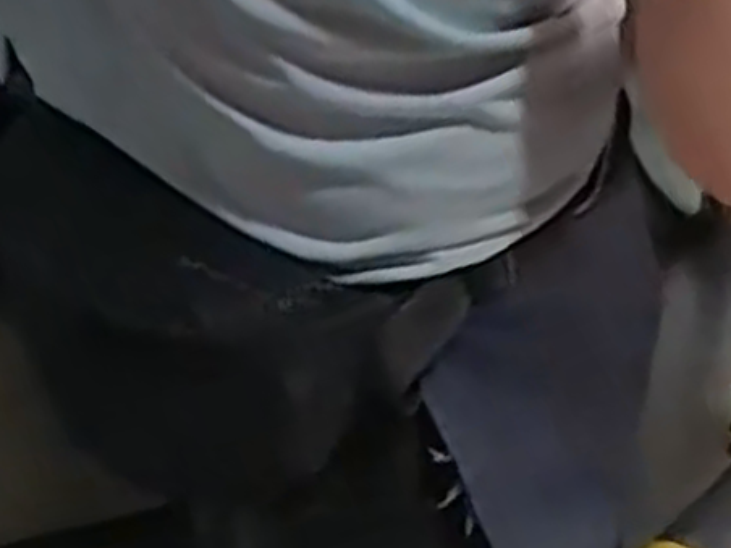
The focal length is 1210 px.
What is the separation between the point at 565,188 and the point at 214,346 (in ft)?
0.535

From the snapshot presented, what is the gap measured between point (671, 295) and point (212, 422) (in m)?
0.406

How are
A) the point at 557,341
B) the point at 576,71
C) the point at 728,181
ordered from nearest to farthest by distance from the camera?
the point at 728,181 < the point at 576,71 < the point at 557,341

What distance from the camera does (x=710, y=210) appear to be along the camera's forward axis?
2.645 feet

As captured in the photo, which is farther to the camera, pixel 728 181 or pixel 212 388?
pixel 212 388

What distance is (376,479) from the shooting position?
1.826 feet

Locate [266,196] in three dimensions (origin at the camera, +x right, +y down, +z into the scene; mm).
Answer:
(-41, -32, 499)

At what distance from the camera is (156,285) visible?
1.737 feet

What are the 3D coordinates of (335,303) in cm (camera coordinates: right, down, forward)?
(-1.2, 1.2, 50.6)

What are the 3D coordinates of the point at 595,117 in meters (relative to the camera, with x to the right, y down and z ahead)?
(0.098, -0.066, 0.511)

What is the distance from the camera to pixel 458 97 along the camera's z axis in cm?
45.9

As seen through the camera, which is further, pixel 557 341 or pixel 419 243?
pixel 557 341

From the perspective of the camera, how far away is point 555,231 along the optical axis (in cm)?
52.4

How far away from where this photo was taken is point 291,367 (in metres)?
0.515

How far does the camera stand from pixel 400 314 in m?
0.505

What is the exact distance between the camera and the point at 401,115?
46.1cm

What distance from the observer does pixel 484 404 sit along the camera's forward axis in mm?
539

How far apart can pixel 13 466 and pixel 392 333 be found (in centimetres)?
98.9

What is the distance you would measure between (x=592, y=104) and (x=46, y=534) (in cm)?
113.2

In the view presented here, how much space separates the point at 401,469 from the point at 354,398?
48 mm

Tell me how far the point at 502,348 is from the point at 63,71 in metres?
0.249

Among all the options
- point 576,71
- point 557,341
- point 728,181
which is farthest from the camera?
point 557,341
